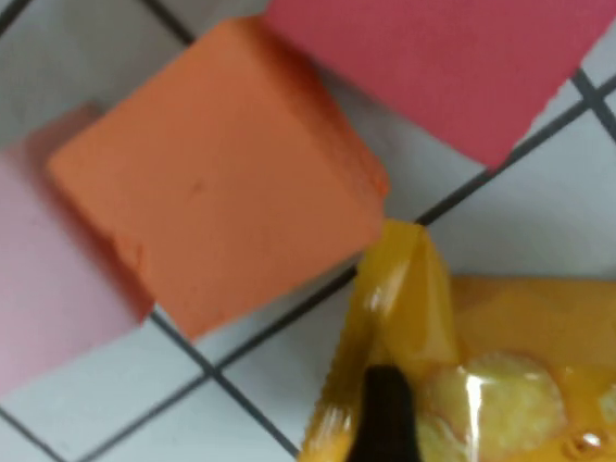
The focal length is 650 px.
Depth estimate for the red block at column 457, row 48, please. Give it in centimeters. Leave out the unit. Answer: 8.8
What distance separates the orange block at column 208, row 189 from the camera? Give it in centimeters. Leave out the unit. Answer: 10.1
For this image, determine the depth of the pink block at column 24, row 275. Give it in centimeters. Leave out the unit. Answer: 10.6
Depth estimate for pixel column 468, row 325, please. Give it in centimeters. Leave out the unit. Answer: 12.8
